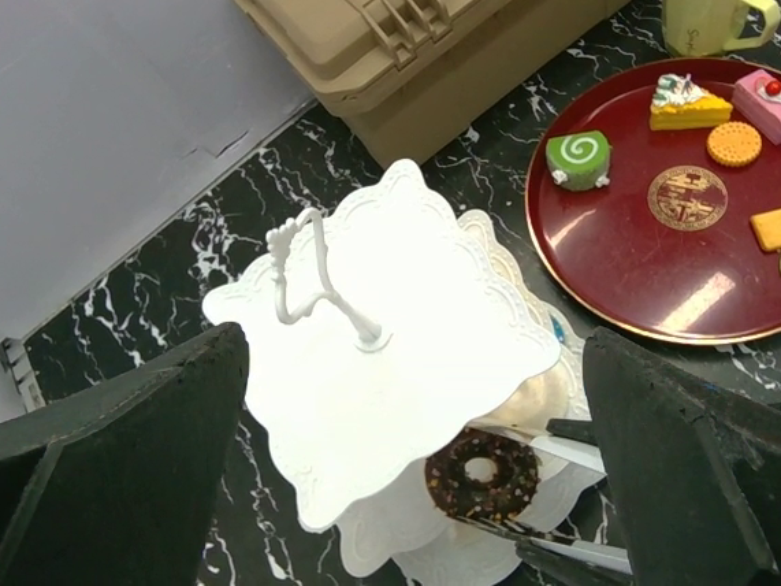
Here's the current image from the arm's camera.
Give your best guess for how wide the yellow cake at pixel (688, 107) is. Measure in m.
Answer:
0.044 meters.
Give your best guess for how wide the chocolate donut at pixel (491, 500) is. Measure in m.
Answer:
0.046 meters.
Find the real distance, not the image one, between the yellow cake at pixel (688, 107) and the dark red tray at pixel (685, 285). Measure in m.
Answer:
0.174 meters.
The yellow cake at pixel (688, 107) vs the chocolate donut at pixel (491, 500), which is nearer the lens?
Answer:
The chocolate donut.
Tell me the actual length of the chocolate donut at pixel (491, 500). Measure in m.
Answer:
0.065 meters.
